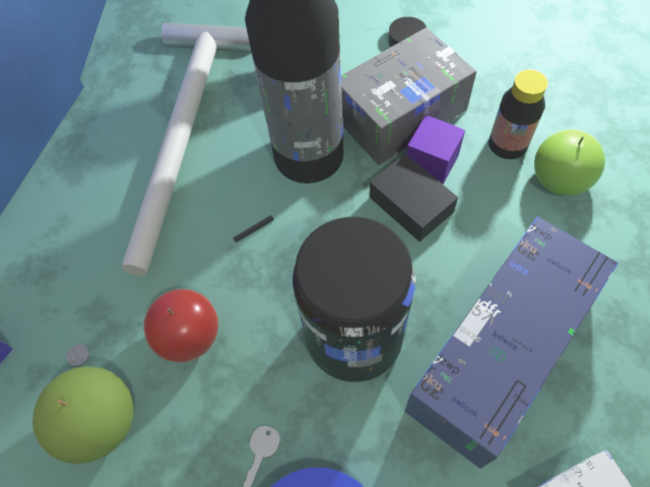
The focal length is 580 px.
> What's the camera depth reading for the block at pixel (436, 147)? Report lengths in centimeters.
57.1 cm
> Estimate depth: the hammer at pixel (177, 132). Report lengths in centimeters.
62.0 cm
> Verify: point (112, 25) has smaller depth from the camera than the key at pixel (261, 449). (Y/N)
N
